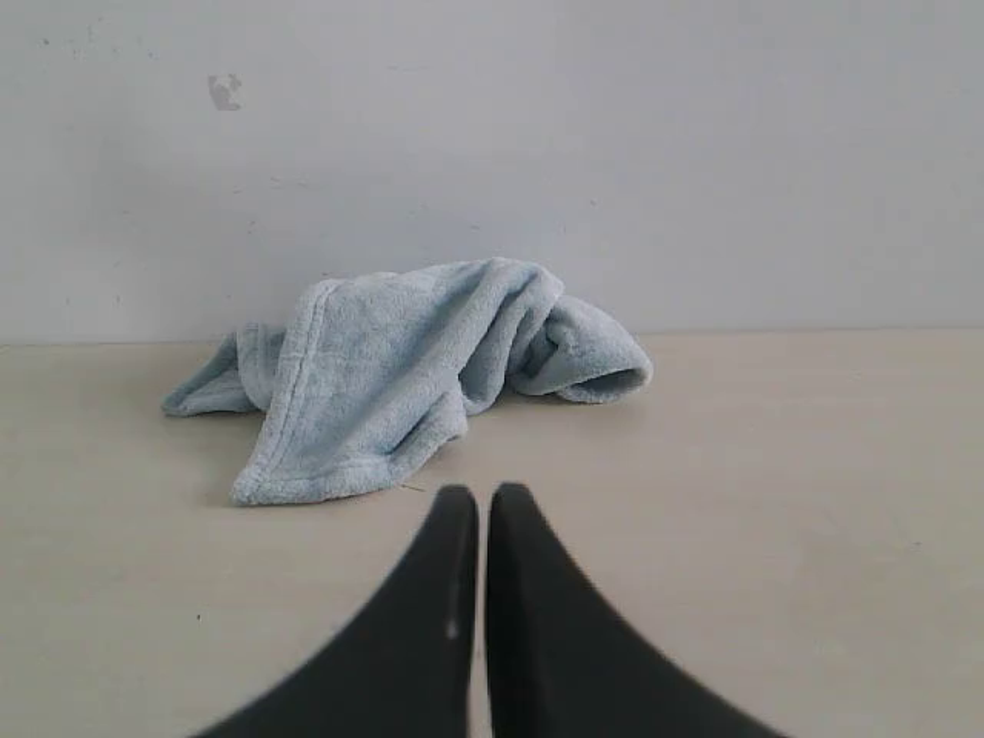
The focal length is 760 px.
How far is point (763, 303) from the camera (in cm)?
66.2
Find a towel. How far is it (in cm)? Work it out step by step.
Location: (385, 360)
Endpoints: (365, 277), (433, 452)
Size in pixels = sqrt((433 - 365)^2 + (452 - 277)^2) = 188 px
Actual size: about 14.0 cm
Distance = focal length * actual size / size in pixels = 760 * 14.0 / 188 = 56.6 cm
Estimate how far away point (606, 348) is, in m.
0.53
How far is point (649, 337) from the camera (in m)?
0.67
